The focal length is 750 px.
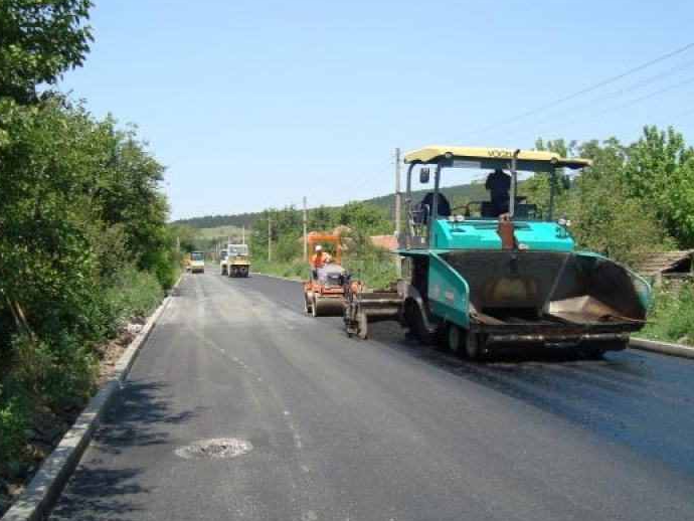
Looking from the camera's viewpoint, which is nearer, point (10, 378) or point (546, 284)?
point (10, 378)

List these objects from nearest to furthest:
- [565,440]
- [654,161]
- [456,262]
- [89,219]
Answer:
[565,440], [456,262], [89,219], [654,161]

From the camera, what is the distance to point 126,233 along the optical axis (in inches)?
978

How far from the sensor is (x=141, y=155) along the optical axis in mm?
29318

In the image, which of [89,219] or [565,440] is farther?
[89,219]

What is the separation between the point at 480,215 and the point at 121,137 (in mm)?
19813

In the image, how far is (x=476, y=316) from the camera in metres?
11.3

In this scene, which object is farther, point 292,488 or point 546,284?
point 546,284

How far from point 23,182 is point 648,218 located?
32.2m

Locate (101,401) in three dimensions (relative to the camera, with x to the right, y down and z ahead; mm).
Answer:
(-2675, 1537, 8158)

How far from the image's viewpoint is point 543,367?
11.0 m

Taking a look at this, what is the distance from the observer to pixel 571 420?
24.7 ft

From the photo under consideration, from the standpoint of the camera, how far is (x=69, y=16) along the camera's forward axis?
577cm

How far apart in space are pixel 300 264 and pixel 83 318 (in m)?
49.4

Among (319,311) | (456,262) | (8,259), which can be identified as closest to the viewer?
(8,259)

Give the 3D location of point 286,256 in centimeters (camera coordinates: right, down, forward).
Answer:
(-623, -36, 7696)

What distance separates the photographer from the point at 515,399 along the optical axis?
862 cm

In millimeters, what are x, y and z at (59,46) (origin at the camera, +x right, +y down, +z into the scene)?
(-2241, -1668, 5866)

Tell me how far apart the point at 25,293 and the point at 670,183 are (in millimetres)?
53500

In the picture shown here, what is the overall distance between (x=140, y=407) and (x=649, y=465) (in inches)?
210

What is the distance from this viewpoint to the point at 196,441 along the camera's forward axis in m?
6.86

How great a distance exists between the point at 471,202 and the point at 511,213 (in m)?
0.91

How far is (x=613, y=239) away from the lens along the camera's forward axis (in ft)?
78.9
